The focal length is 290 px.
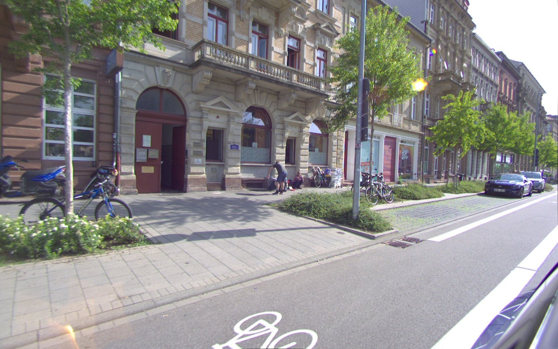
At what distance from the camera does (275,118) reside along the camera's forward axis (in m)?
14.5

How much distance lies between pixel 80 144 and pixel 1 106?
2.10m

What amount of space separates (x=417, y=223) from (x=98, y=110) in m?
10.6

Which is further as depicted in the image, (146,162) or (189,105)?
(189,105)

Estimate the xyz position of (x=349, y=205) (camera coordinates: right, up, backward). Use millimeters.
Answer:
(2060, -905, -7974)

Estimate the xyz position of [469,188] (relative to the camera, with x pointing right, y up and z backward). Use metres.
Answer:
(12.31, -1.04, -18.32)

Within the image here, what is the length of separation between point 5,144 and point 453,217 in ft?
44.7

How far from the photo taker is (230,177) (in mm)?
12892

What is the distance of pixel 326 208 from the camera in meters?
8.51

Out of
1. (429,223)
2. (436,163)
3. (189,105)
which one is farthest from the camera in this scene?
(436,163)

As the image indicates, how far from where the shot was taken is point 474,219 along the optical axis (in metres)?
9.26

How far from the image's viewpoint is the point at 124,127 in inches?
395

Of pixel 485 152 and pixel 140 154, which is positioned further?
pixel 485 152

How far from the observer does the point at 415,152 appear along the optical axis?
25.1 meters

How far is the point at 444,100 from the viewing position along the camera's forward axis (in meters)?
28.3

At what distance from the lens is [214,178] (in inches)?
498

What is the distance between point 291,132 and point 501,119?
20.4 m

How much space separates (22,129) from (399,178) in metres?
22.5

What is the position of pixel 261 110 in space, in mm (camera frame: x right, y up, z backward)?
(-688, 2935, -14457)

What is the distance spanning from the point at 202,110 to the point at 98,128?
12.4ft

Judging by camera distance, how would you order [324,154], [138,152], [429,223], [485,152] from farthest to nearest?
[485,152] → [324,154] → [138,152] → [429,223]

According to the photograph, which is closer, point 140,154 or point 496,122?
point 140,154

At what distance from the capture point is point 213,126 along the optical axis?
40.6 feet
